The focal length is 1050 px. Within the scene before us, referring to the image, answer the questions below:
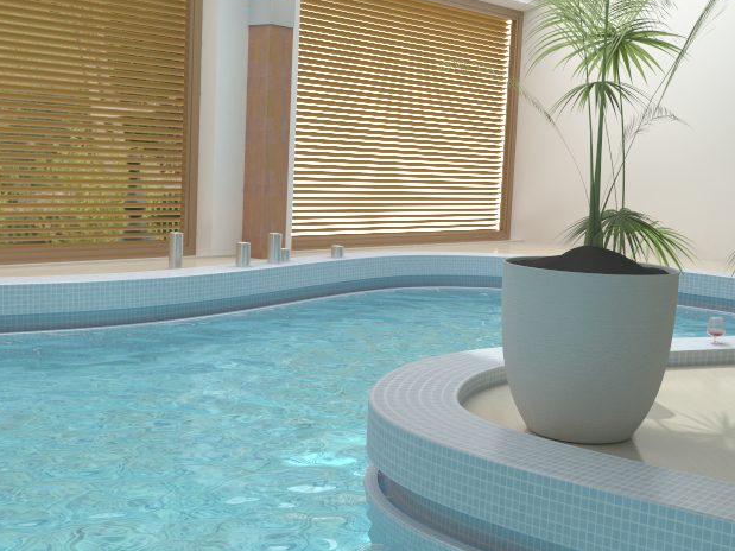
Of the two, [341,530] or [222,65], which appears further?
[222,65]

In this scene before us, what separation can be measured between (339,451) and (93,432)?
1099mm

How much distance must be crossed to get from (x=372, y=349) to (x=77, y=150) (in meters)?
3.81

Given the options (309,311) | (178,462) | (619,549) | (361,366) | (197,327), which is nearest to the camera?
(619,549)

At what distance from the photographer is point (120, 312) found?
7536 mm

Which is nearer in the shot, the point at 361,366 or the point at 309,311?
the point at 361,366

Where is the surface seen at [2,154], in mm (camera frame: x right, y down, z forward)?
(-3013, -997, 8788)

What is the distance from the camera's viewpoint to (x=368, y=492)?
400 cm

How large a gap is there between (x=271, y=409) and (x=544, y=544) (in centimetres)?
220

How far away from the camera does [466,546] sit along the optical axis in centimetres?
346

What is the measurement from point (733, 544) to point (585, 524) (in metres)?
0.44

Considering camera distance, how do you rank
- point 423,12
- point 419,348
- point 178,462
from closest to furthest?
point 178,462 → point 419,348 → point 423,12

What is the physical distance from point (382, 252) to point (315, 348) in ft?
11.9

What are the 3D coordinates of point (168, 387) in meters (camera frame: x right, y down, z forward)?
(-1.06, 0.60, 5.63)

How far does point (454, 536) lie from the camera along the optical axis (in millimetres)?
3581

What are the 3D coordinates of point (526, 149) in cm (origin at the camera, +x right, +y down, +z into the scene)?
(210, -167, 1384)

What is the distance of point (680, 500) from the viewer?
117 inches

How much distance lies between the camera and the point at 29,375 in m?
5.77

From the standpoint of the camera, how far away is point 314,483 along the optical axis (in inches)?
161

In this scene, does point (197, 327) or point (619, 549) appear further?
point (197, 327)

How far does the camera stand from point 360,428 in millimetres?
4960

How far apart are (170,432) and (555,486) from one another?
214 centimetres

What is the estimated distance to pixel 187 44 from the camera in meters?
9.82
